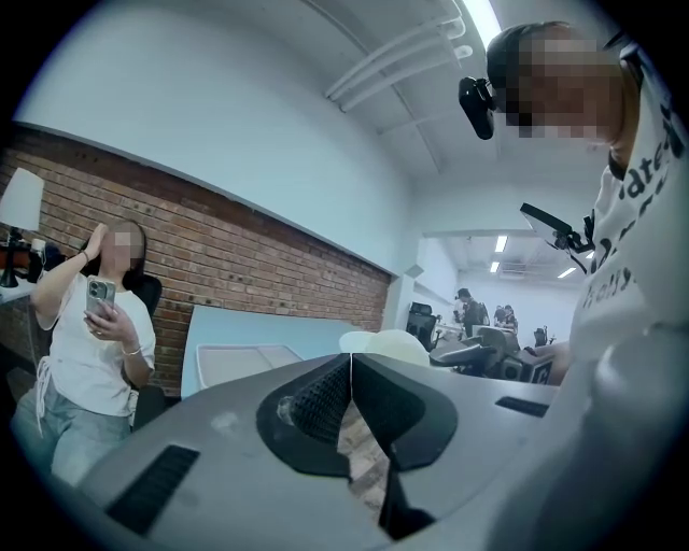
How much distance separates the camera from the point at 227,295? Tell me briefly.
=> The point at 227,295 has a depth from the camera of 90.5cm.
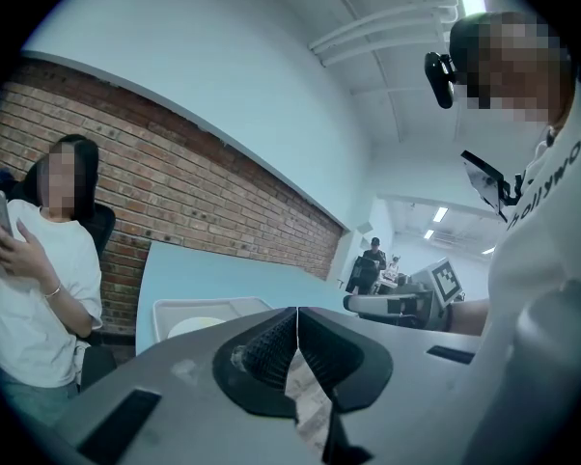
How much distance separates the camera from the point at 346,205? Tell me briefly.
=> The point at 346,205 has a depth from the camera of 182.1cm.
